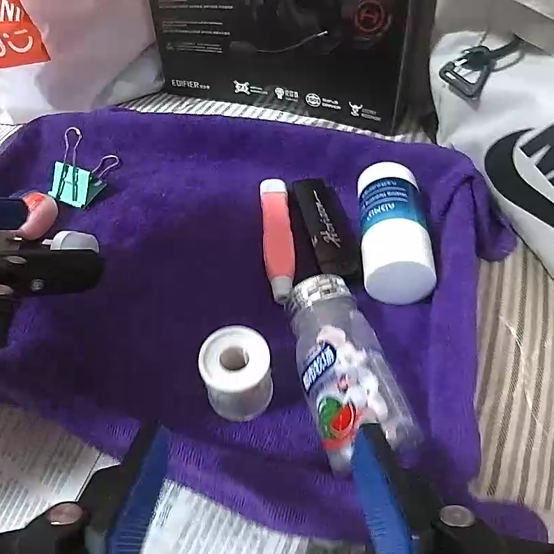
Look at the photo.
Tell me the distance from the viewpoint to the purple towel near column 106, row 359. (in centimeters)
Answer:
20.5 cm
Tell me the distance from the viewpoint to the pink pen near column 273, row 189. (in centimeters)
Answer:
24.7 cm
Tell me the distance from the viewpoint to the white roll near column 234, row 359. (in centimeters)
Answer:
17.5 cm
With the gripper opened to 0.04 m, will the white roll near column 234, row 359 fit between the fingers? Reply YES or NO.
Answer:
YES
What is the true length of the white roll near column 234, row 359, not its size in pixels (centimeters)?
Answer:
4.0 cm
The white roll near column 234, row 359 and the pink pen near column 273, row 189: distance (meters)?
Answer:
0.120 m
